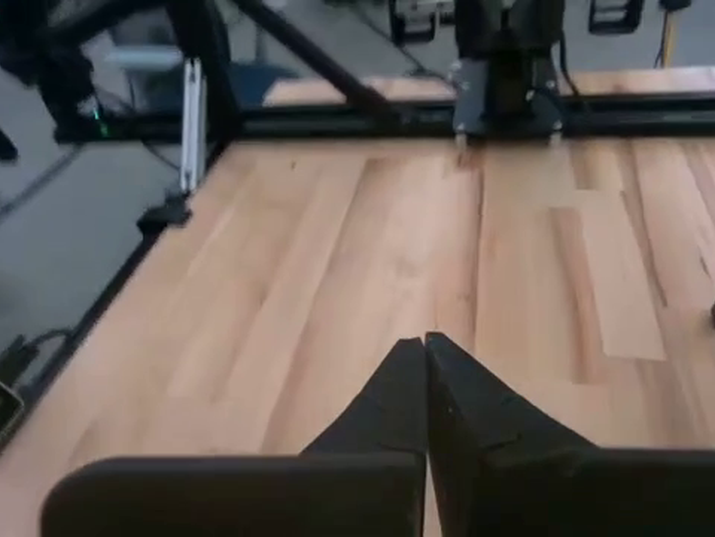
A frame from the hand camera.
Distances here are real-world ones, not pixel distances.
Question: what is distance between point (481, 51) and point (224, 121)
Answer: Around 335 mm.

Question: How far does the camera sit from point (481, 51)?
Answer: Around 507 mm.

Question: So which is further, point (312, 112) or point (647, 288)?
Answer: Point (312, 112).

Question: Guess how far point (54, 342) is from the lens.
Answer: Around 431 mm.

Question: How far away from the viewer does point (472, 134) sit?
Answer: Around 562 mm.

